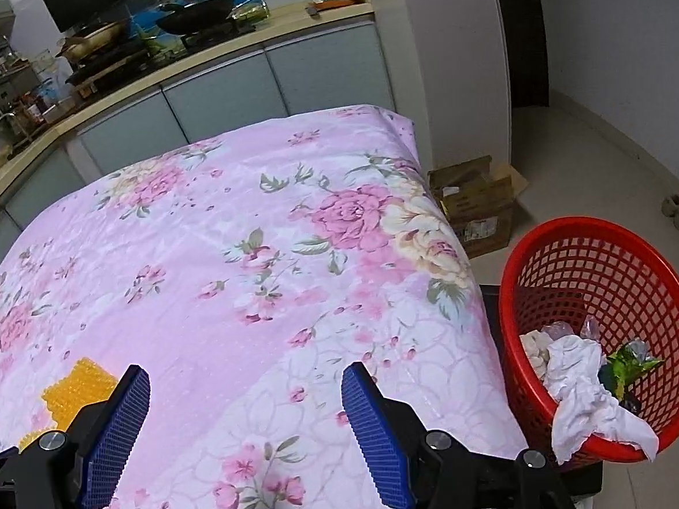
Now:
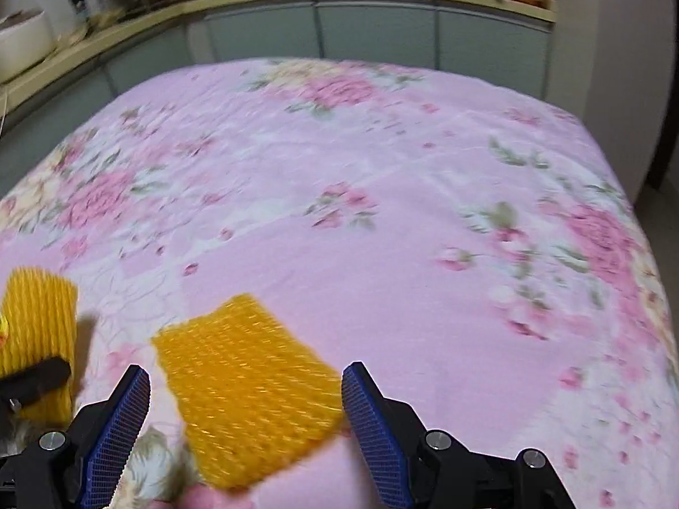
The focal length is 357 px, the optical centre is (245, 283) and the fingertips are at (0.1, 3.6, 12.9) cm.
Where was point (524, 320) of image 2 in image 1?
[257, 312]
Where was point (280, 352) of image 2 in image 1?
[98, 382]
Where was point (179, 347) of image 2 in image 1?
[54, 396]
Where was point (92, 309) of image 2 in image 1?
[20, 396]
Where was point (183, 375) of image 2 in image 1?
[56, 409]
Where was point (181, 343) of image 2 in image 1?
[55, 393]
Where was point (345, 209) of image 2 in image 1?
[146, 284]
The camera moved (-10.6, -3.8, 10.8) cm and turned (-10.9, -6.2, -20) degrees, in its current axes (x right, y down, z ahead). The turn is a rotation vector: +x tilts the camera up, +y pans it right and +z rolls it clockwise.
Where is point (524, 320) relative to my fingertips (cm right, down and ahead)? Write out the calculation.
Same point in image 1: (257, 312)
Lens distortion: too large to triangulate
Depth ~ 13.9 cm
Right of the camera ~ 14.2 cm
Down from the camera ~ 1.9 cm
From the fingertips = (right, down, depth) - fingertips = (14.2, 1.9, 13.9) - (0.1, 3.6, 12.9) = (14.1, -1.7, 1.0) cm
Between the fingers? no
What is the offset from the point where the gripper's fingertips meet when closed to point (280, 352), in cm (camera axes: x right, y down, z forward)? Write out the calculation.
Same point in image 1: (98, 382)
Lens distortion: too large to triangulate
Depth ~ 14.4 cm
Right of the camera = (x - centre x) * depth / focal length = (280 - 245) * 14.4 / 357 = 1.4 cm
Down from the camera = (y - centre y) * depth / focal length = (352 - 283) * 14.4 / 357 = 2.8 cm
From the fingertips = (right, down, depth) - fingertips = (1.4, 2.8, 14.4) - (0.1, 3.6, 12.9) = (1.3, -0.8, 1.5) cm
Between the fingers? no
